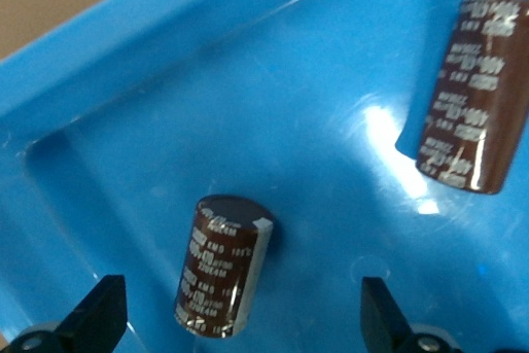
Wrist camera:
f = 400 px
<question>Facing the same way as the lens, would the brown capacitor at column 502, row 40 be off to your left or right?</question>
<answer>right</answer>
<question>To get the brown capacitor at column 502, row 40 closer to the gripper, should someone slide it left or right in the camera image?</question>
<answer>left</answer>
